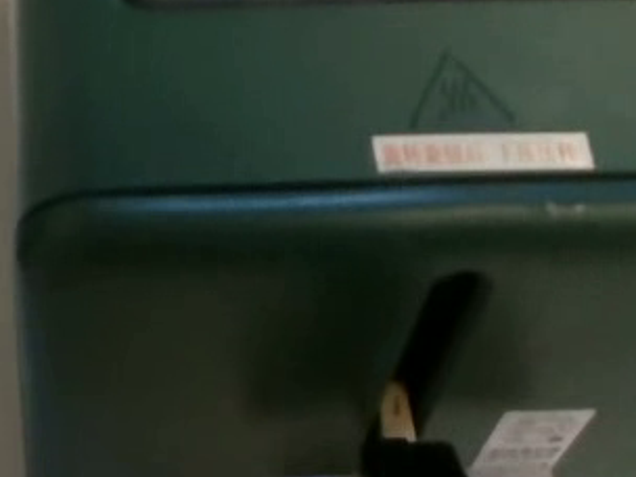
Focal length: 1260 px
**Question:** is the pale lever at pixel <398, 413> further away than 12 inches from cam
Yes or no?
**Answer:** no

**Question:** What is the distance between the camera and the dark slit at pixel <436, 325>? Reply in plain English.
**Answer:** 8.0 inches, roughly.

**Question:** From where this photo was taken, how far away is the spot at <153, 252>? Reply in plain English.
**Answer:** Depth: 6.8 inches.

